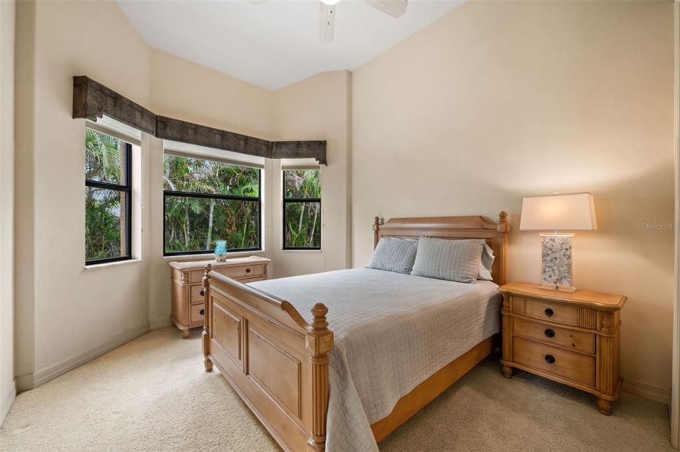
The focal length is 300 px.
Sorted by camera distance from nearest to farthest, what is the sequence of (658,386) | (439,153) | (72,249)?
(658,386), (72,249), (439,153)

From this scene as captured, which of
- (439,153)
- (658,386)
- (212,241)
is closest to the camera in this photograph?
(658,386)

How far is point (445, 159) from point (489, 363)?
1968 millimetres

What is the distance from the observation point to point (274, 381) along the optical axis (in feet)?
5.06

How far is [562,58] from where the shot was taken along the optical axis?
2.34 meters

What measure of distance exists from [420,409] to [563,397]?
3.47 ft

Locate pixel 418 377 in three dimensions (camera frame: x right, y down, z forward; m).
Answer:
(0.43, 0.83, 1.62)

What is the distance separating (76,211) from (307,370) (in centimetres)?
252

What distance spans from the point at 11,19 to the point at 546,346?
14.3 ft

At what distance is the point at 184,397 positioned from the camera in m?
2.05

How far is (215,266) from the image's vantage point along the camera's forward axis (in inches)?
130

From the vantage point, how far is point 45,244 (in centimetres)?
225

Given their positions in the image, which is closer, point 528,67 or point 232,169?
point 528,67

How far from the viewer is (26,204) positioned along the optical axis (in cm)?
214

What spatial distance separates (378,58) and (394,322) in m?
3.47

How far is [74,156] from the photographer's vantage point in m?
2.49

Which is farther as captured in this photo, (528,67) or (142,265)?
(142,265)

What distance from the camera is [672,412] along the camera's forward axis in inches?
65.1

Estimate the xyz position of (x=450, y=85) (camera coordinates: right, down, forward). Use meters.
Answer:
(1.15, -1.46, 3.09)

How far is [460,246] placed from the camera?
8.68 feet

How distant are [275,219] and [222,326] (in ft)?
7.73

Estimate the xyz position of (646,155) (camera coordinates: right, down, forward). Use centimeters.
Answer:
(205, -47, 199)

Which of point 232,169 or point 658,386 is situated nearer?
point 658,386
